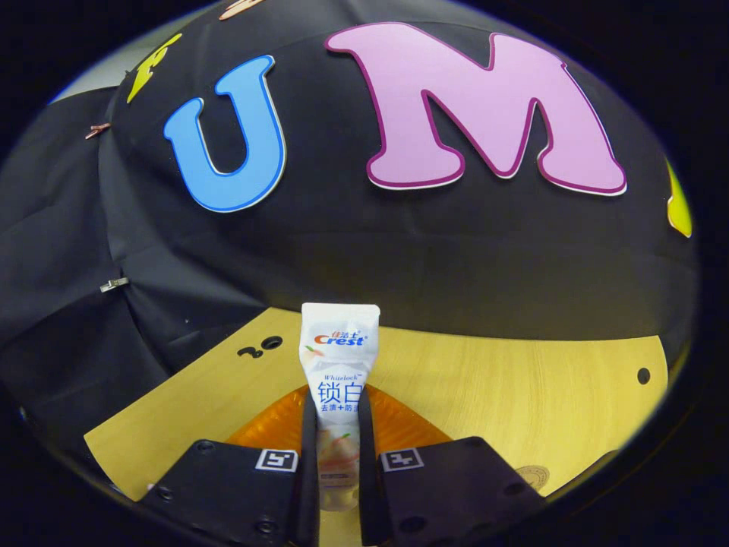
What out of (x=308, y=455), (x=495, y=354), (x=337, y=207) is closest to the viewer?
(x=308, y=455)

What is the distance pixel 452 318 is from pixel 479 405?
18.9 centimetres

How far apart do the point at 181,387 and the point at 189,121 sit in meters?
0.635

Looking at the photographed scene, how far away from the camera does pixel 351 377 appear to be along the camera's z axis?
125mm

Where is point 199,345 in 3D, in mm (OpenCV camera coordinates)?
(-558, 282, 661)

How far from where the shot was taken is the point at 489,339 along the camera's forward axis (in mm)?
433

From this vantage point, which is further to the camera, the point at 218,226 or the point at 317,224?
the point at 218,226

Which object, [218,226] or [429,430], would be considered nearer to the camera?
[429,430]

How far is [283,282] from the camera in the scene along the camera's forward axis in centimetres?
51.7

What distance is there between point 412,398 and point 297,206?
0.399 m

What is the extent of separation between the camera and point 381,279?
419 mm

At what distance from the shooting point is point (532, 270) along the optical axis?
0.306 m

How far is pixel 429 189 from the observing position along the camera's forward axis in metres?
0.284

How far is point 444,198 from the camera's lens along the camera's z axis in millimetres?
286

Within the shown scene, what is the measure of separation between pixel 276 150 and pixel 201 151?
0.186m

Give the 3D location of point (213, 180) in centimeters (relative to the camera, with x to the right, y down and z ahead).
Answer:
(-28.3, -20.9, 37.0)

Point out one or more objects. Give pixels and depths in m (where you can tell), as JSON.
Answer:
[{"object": "black cloth wall", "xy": [327, 244], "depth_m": 0.403}, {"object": "coaster", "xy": [532, 475]}, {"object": "white toothpaste tube", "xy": [338, 364], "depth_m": 0.130}]

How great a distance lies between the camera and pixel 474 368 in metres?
0.375
